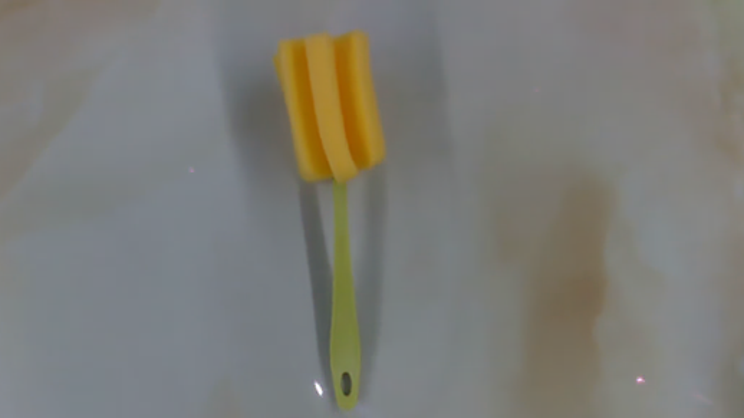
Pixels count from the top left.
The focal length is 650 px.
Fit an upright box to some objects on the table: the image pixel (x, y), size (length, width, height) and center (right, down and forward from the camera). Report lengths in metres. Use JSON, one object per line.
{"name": "yellow sponge brush", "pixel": [328, 86], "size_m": [0.190, 0.046, 0.045], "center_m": [-0.013, 0.012, 0.340]}

